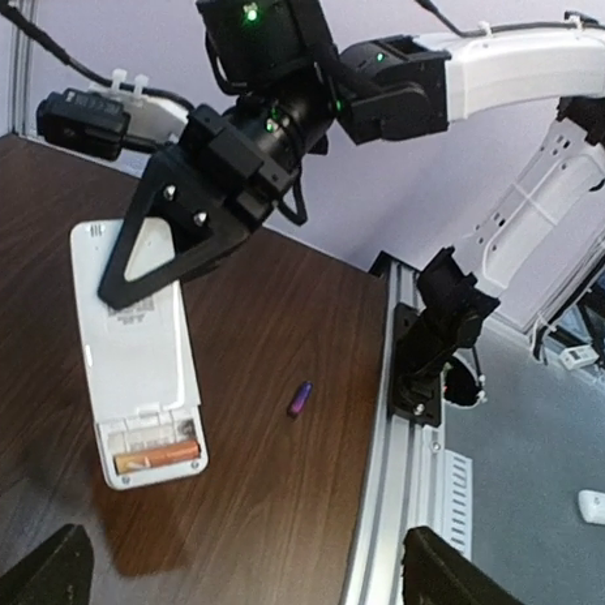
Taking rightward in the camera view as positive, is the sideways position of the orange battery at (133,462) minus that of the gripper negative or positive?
Negative.
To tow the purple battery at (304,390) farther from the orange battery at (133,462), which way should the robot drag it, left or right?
Right.
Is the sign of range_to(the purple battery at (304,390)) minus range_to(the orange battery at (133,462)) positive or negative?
Positive.
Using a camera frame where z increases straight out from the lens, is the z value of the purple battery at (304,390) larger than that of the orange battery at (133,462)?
Yes.
